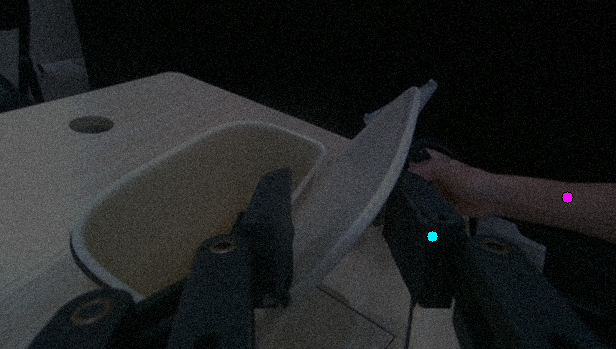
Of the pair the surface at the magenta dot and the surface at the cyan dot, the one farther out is the surface at the magenta dot.
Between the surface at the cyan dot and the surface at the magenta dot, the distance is 38.5 cm.
